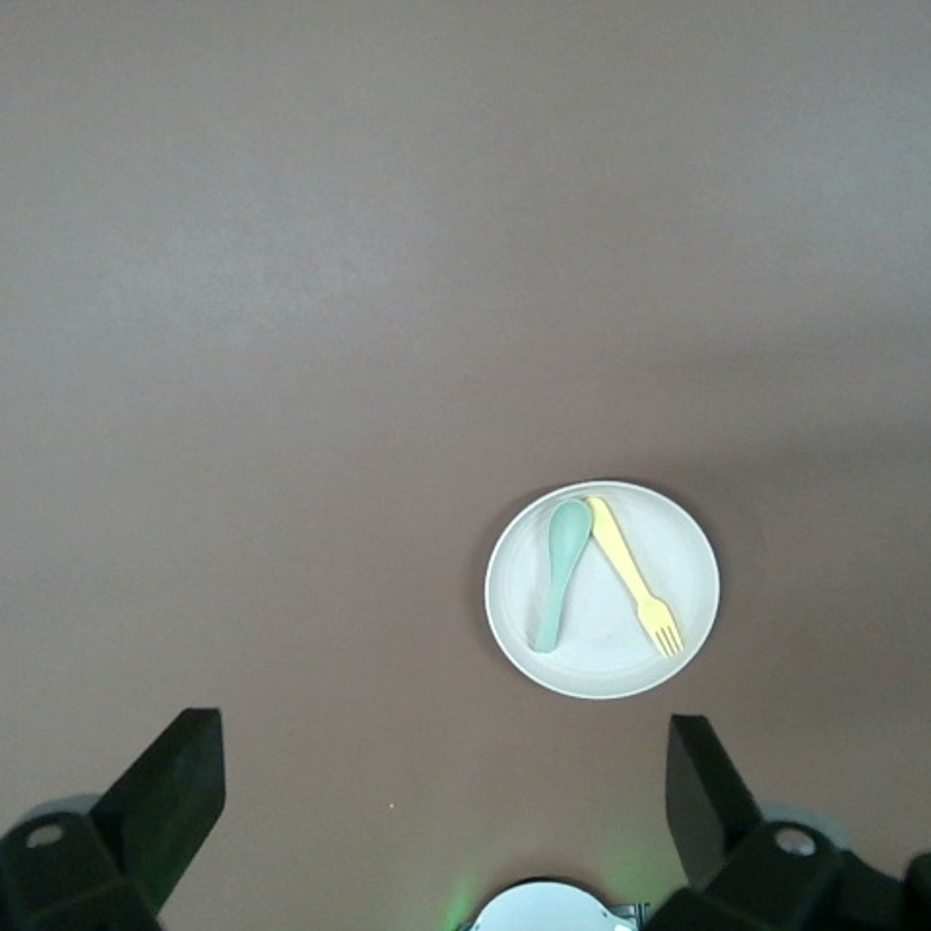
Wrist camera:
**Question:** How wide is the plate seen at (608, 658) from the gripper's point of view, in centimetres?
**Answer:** 20.1 centimetres

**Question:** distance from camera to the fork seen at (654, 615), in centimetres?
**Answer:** 66.0 centimetres

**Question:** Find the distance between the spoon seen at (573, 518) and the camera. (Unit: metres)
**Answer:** 0.639 metres

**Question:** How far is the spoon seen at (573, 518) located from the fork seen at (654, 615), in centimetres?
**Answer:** 11.5 centimetres

